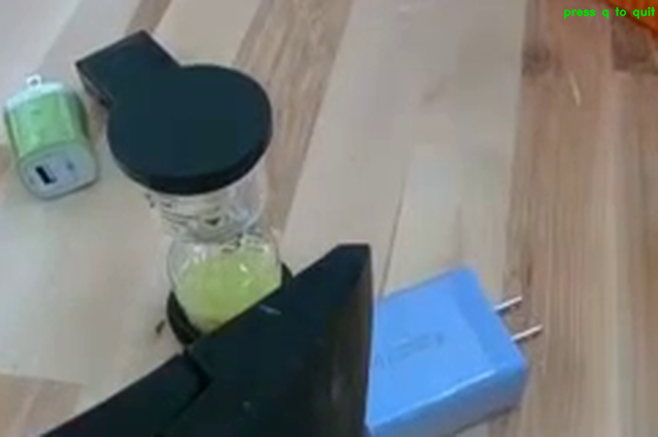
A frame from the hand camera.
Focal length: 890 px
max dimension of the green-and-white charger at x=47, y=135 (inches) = 2.0
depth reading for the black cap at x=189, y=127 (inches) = 9.9
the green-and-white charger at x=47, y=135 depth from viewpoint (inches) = 13.3
